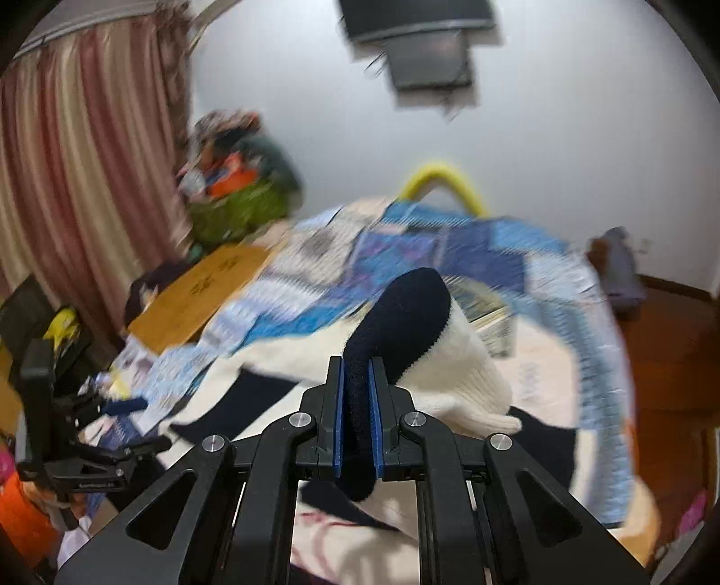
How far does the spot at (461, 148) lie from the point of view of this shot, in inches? 44.8 in
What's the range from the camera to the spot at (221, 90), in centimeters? 140.8 cm
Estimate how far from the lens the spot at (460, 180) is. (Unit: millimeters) 1240 mm
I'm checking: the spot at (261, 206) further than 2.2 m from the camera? nope
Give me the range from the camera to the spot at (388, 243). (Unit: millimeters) 660 mm
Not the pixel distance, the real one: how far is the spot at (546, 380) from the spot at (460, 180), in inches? 49.4 in
